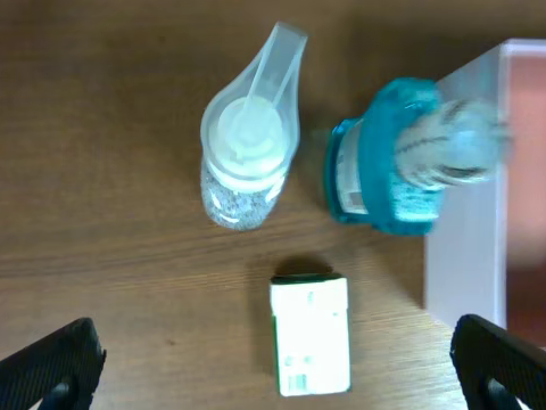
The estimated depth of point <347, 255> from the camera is 30 cm.
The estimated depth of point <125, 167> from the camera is 30 cm.
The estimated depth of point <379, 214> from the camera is 19 cm.
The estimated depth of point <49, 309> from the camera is 29 cm.
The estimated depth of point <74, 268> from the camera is 29 cm.
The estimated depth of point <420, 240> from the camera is 31 cm.
